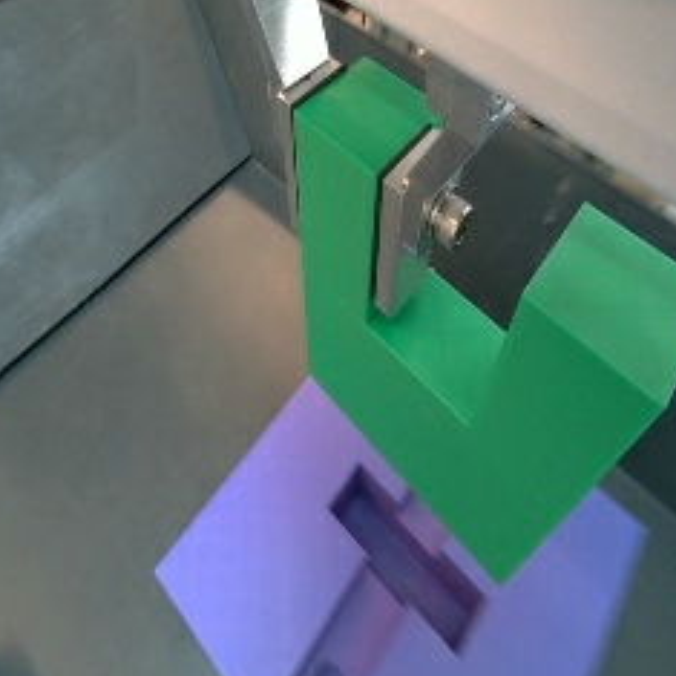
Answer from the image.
Q1. What distance separates the spot at (352, 513) from the camera? (in inches)
A1. 13.2

Q2. Can you tell how far the spot at (536, 76) is from the camera? (in inches)
A2. 2.6

Q3. Q: distance between the spot at (93, 225) and the spot at (79, 237)? (in inches)
A3. 0.6

Q4. In this picture, how far from the camera is the spot at (38, 640)? (in inches)
A4. 12.3

Q5. Compare the spot at (530, 418) with the spot at (93, 225): which one is closer to the camera?
A5. spot at (530, 418)

